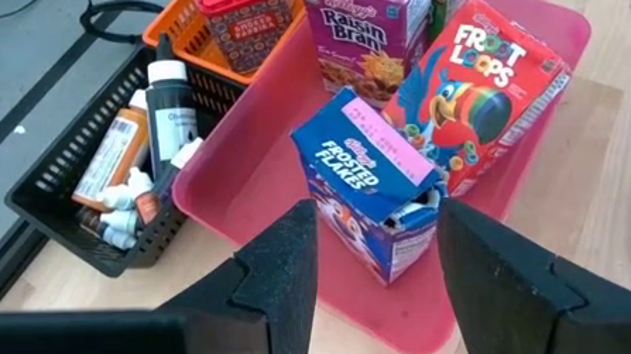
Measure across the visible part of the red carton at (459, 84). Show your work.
True size ≈ 7.9 cm
Edges: (424, 55), (520, 137)
Apparent size = √((520 − 424)² + (137 − 55)²) = 126 px
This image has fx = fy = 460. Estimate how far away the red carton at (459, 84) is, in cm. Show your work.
Depth = focal length × true size / apparent size = 460 × 7.9 / 126 = 28.8 cm
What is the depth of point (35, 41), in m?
1.646
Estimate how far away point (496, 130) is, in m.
0.273
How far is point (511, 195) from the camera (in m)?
0.257
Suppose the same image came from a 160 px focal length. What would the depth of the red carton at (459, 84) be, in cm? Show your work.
Depth = focal length × true size / apparent size = 160 × 7.9 / 126 = 10.0 cm
